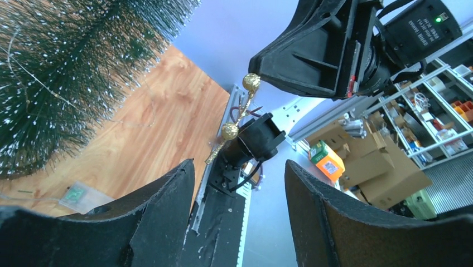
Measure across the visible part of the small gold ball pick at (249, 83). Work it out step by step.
Real size ≈ 1.2 cm
Endpoints: (247, 89), (255, 74)
Size in pixels = √((255 - 247)² + (89 - 74)²) = 17 px
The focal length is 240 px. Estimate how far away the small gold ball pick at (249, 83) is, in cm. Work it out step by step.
Distance from the camera = focal length × real size / size in pixels = 240 × 1.2 / 17 = 16.9 cm
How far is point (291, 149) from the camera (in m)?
0.84
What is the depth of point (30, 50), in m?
0.17
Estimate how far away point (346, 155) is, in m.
2.83
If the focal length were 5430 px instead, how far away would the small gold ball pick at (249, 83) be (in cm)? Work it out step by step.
Distance from the camera = focal length × real size / size in pixels = 5430 × 1.2 / 17 = 383.3 cm
